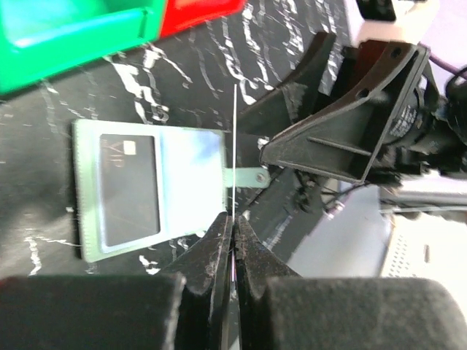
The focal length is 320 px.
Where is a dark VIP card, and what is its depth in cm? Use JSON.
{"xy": [129, 184], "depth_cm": 25.3}
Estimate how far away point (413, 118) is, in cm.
25.6
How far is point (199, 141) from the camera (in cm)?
31.3
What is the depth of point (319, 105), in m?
0.286
